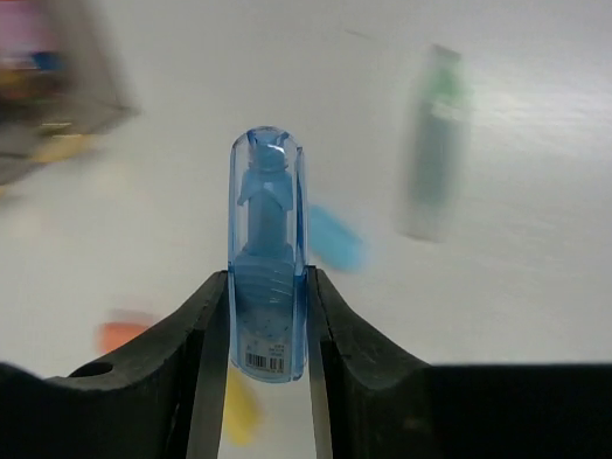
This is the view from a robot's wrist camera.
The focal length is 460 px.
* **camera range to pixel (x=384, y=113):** 27 cm
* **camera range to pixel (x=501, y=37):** 25 cm
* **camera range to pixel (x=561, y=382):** 3 cm
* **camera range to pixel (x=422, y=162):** 26 cm
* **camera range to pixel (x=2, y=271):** 35 cm
